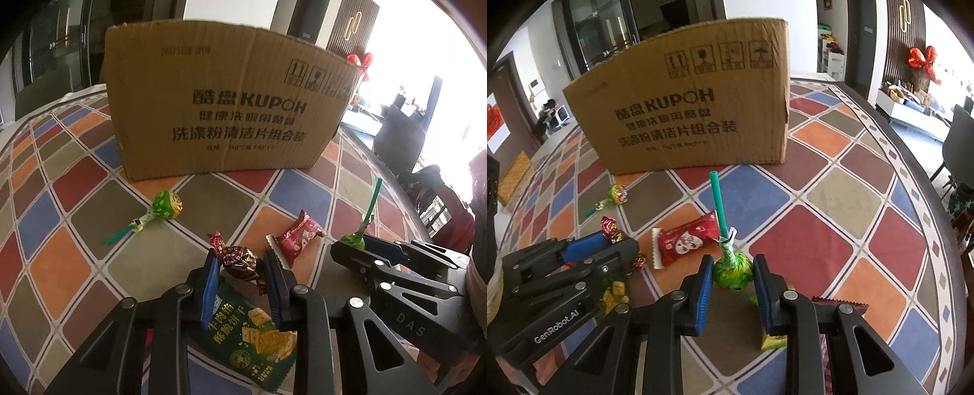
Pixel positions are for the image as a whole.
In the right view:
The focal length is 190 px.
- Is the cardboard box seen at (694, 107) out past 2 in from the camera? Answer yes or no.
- Yes.
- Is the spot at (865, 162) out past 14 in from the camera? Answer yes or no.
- No.
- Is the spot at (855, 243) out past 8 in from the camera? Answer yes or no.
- No.
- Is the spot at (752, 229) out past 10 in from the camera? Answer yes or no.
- No.
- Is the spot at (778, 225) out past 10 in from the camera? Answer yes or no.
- No.
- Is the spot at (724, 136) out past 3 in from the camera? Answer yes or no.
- Yes.
